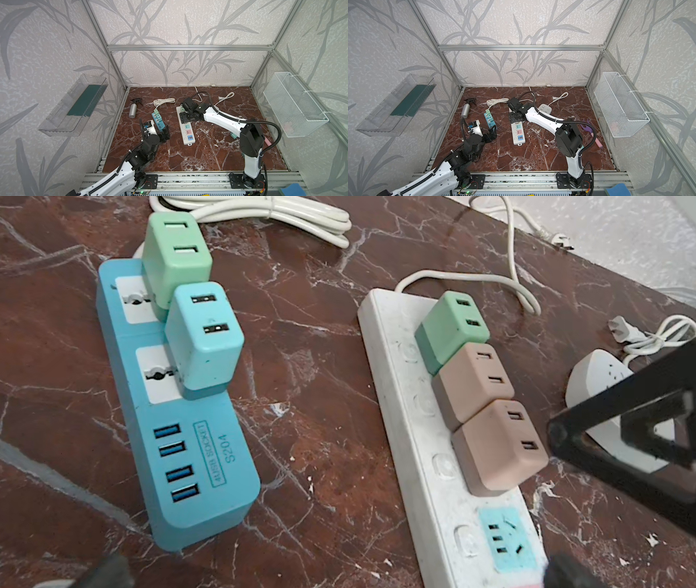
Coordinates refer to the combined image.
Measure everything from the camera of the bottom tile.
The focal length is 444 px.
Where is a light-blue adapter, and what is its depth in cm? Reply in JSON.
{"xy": [204, 337], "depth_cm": 21.2}
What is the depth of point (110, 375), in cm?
26.2
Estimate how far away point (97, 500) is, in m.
0.22
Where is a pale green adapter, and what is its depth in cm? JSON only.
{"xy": [177, 253], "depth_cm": 23.5}
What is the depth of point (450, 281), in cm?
47.6
